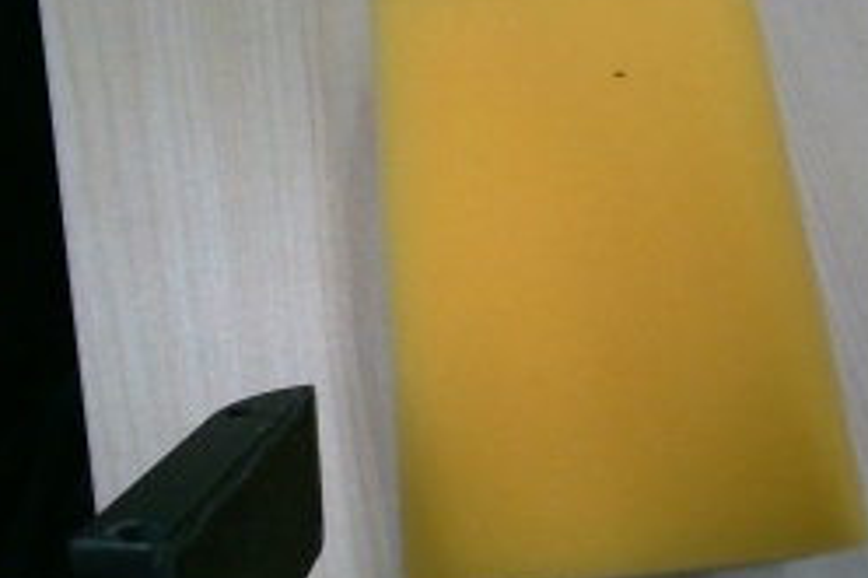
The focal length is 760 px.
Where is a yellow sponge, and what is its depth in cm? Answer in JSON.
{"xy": [624, 443], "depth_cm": 11.5}
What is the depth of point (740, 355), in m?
0.118
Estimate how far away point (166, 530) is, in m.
0.062
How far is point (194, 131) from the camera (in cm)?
16.6
